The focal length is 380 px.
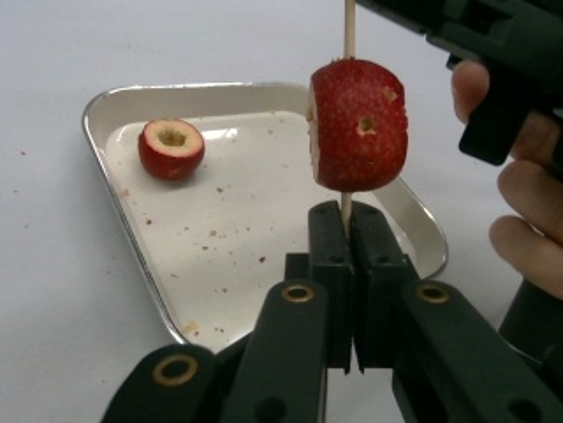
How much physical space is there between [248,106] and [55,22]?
128mm

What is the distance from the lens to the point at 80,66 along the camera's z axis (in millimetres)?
219

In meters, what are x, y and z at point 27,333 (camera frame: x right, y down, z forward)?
(-0.082, 0.040, 0.127)

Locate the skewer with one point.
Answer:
(349,22)

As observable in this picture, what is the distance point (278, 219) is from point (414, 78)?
270 mm

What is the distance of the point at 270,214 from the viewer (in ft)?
0.627

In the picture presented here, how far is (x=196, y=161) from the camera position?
17.8 cm

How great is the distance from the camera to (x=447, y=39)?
4.81 inches

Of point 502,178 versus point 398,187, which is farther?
point 398,187

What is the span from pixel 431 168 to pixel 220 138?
6.26 inches

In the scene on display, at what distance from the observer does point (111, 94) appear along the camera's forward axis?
0.185m

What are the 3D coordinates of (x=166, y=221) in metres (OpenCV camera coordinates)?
(-0.050, 0.004, 0.169)

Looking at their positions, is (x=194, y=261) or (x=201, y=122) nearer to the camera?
(x=194, y=261)

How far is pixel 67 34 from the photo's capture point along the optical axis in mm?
233

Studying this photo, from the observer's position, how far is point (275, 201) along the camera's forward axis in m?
0.197

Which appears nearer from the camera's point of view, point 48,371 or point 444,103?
point 48,371

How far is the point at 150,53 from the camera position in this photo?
24.9cm

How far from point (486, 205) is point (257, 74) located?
193mm
